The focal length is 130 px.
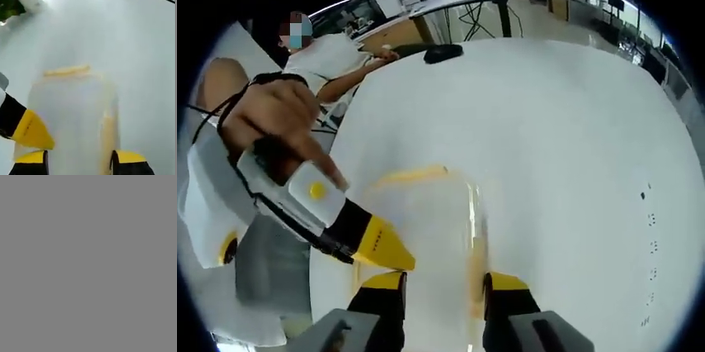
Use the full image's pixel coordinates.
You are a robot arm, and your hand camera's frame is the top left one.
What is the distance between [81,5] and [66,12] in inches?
2.07

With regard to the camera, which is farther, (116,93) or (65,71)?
(65,71)

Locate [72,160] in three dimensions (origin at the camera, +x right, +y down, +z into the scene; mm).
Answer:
(-21, 110, 175)

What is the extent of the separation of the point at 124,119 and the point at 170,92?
8.1 cm

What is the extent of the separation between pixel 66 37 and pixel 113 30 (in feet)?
0.377

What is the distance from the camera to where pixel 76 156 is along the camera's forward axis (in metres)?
0.176

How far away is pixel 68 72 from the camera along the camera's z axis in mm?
250

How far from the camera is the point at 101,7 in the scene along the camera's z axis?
31.4cm

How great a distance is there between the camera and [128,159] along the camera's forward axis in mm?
85

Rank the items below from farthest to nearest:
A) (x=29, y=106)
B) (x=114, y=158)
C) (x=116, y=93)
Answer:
(x=29, y=106) > (x=116, y=93) > (x=114, y=158)

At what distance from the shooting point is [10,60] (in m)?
0.367

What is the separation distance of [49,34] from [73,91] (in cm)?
21.1

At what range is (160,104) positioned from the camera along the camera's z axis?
16.8 cm

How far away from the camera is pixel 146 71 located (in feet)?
0.646

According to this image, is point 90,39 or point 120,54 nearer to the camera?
point 120,54

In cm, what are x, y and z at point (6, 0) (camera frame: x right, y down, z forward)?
(-30.8, -34.6, 35.3)

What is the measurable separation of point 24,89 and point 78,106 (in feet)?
0.486

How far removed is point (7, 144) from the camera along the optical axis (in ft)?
0.759

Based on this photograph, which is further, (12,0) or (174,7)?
(12,0)

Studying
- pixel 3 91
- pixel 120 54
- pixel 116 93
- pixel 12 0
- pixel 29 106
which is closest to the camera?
pixel 3 91

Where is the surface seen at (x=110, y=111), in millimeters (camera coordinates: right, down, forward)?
(34, 35, 190)

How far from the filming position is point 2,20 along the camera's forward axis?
0.481 m

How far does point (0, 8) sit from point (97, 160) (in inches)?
24.06
